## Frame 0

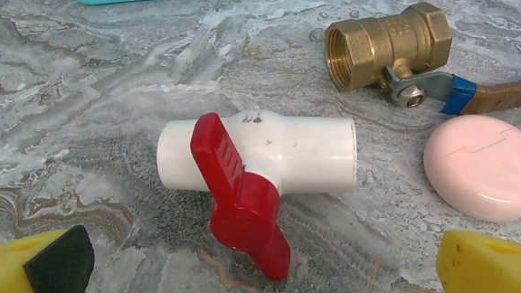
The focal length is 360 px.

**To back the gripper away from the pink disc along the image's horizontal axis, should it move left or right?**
Left

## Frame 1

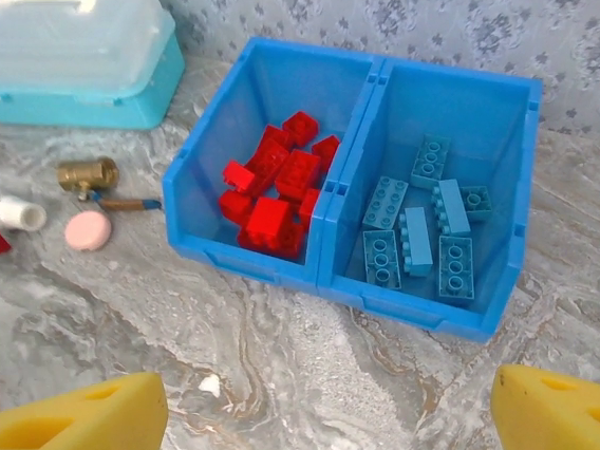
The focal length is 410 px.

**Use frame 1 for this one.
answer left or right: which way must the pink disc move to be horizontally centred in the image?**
Right

